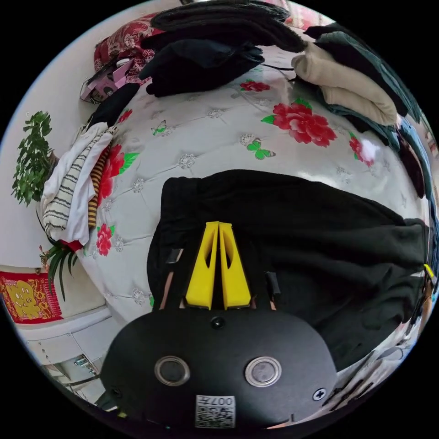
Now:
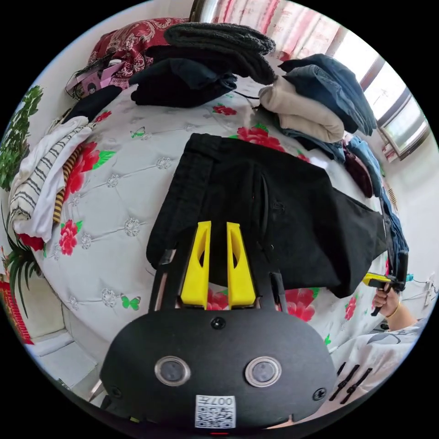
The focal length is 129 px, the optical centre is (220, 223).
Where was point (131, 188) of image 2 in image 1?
[155, 192]
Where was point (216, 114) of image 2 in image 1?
[245, 91]
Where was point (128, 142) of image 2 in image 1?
[150, 140]
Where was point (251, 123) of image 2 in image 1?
[290, 98]
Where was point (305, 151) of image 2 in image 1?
[357, 133]
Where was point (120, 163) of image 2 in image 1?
[143, 164]
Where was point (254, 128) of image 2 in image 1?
[293, 104]
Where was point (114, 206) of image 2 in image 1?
[140, 212]
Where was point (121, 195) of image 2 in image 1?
[146, 201]
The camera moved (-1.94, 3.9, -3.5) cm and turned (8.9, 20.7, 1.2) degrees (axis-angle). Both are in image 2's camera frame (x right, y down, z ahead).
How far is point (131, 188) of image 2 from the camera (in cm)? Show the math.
Same point in image 1: (155, 192)
Lens distortion: too large to triangulate
Depth by eye: about 18.4 cm
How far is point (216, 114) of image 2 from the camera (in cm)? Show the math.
Same point in image 1: (245, 91)
Lens distortion: too large to triangulate
Depth by eye: about 27.8 cm
